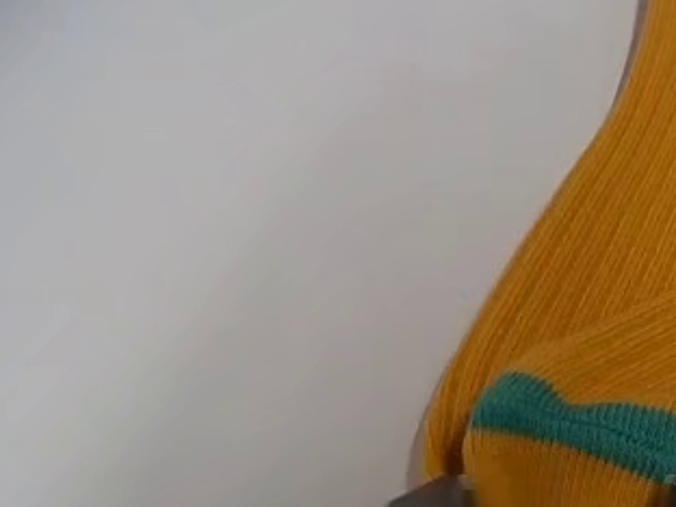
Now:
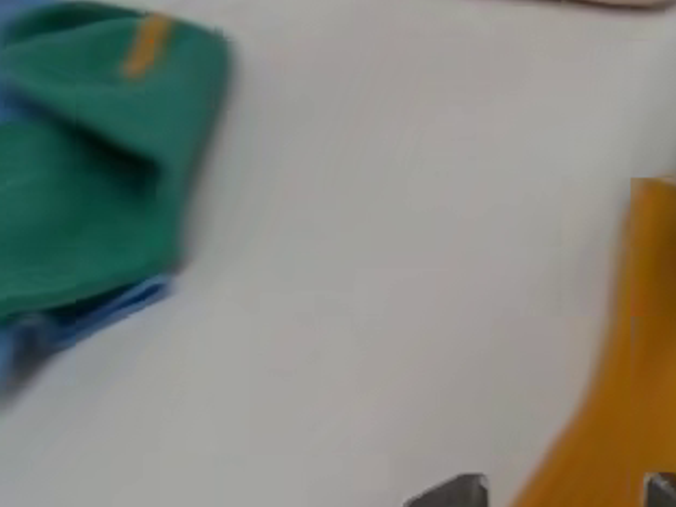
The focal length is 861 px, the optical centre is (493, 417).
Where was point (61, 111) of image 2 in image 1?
out of view
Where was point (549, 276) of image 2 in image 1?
out of view
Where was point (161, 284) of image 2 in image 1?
out of view
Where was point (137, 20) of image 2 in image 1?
out of view
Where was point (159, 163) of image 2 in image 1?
out of view
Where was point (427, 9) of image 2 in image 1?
out of view
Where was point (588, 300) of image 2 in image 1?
out of view
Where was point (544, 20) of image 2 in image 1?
out of view
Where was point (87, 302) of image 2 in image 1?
out of view
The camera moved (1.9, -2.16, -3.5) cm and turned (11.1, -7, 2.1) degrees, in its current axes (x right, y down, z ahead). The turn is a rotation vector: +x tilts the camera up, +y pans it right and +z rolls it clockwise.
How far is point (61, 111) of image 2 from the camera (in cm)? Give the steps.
Match in image 1: out of view, so can't triangulate
Depth by eye ≈ 22.9 cm
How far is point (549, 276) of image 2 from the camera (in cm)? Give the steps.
Match in image 1: out of view, so can't triangulate
Depth by eye ≈ 22.0 cm
